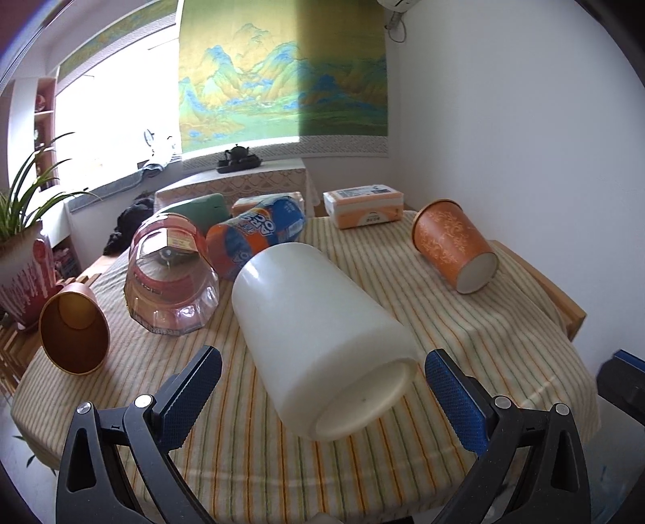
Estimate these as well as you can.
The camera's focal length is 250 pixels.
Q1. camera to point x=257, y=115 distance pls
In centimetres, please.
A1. 136.2 centimetres

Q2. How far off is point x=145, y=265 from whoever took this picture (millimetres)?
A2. 141 millimetres

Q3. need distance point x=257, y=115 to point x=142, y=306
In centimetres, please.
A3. 165.6 centimetres

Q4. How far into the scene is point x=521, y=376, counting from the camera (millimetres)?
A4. 123 millimetres

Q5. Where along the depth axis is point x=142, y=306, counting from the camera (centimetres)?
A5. 15.0 centimetres

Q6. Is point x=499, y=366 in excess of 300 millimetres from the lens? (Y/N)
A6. N

